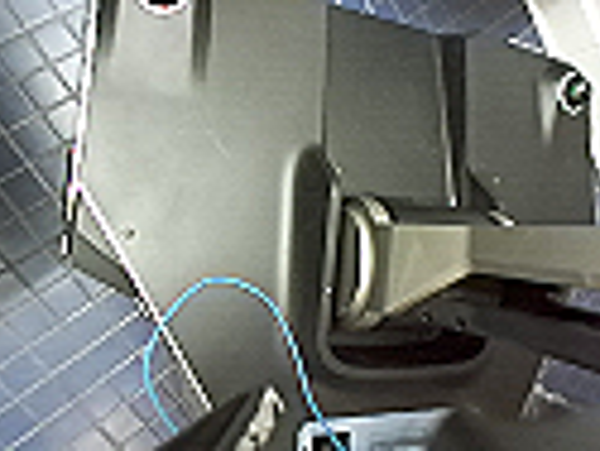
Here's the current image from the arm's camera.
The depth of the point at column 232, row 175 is 41.1 centimetres.
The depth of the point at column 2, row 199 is 61.9 centimetres.
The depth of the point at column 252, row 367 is 39.6 centimetres.
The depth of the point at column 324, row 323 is 39.2 centimetres.
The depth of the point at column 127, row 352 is 67.0 centimetres.
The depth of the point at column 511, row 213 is 53.1 centimetres.
